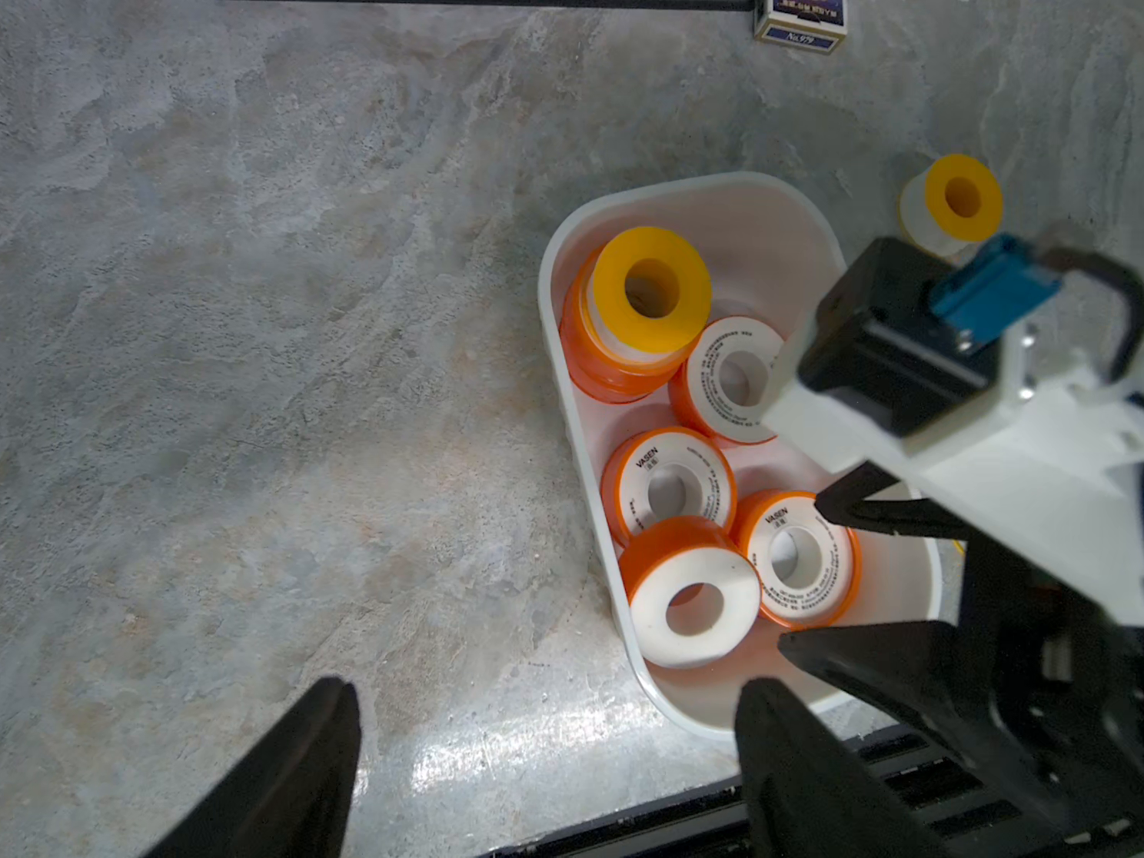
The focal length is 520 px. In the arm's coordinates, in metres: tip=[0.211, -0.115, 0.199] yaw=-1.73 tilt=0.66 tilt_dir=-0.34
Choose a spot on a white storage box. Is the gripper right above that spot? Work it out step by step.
White storage box: pixel (759, 234)
Going straight down, the gripper lands at: (499, 569)
Gap right in the picture ≈ 0.151 m
Gap up in the picture ≈ 0.180 m
Picture right, in the arm's axes = (cos(yaw), sin(yaw)) = (cos(-1.73), sin(-1.73)) = (-0.159, -0.987)
Picture up, in the arm's axes = (-sin(yaw), cos(yaw)) = (0.987, -0.159)
Move = gap right × picture right + gap up × picture up = 0.151 × (-0.159, -0.987) + 0.180 × (0.987, -0.159) = (0.154, -0.178) m
Goal = tip + move = (0.211, -0.115) + (0.154, -0.178) = (0.365, -0.293) m
Length of the move = √(0.154² + (-0.178)²) = 0.235 m
Lined up (within 0.02 m)? 0.235 ≥ 0.02, so no
